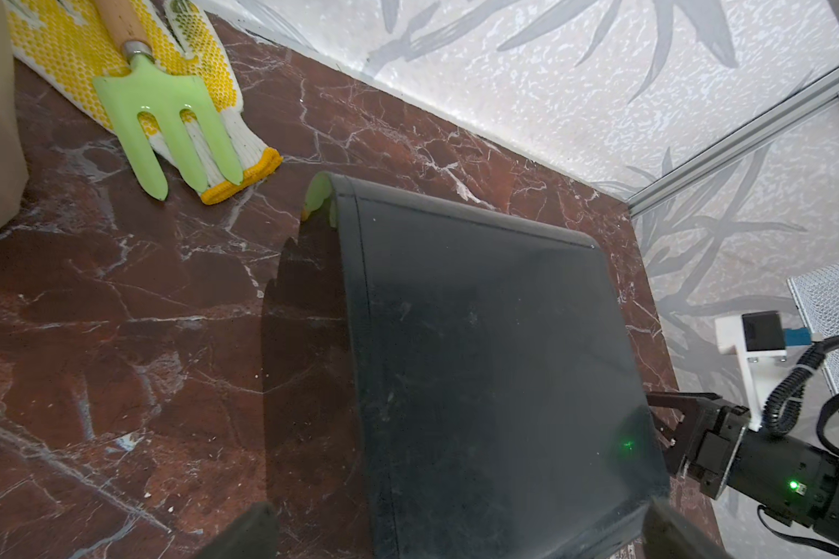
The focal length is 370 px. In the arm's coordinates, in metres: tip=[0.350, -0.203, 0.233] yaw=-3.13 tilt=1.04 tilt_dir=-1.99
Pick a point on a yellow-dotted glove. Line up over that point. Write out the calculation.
Yellow-dotted glove: pixel (208, 62)
Spot straight below the gripper: (395, 515)
Error right in the picture ≈ -0.121 m
Error up in the picture ≈ 0.321 m
Picture right, in the arm's axes = (cos(yaw), sin(yaw)) = (cos(-3.13), sin(-3.13)) = (-1.000, -0.012)
Picture up, in the arm's axes = (-sin(yaw), cos(yaw)) = (0.012, -1.000)
Move = error right × picture right + error up × picture up = -0.121 × (-1.000, -0.012) + 0.321 × (0.012, -1.000) = (0.125, -0.320) m
New position = tip + move = (0.350, -0.203) + (0.125, -0.320) = (0.475, -0.523) m
Distance to move = √(0.125² + (-0.320)²) = 0.344 m
Lined up before moving (within 0.02 m)? 0.344 ≥ 0.02, so no
